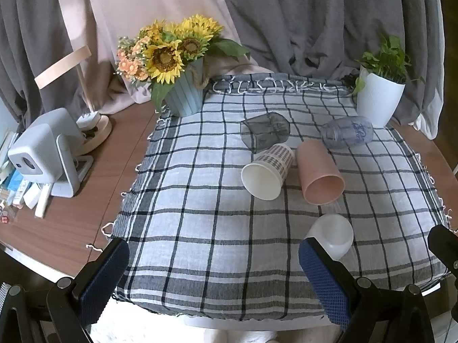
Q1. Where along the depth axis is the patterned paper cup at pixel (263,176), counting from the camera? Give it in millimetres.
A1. It's 321mm away.

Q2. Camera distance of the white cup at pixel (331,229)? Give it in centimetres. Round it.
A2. I'd estimate 23cm.

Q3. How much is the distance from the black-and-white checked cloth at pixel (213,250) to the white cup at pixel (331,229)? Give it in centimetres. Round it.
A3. Around 18cm.

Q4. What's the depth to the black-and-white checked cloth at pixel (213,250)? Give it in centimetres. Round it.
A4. Roughly 31cm.

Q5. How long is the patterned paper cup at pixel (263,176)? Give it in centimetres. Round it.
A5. Somewhere around 10cm.

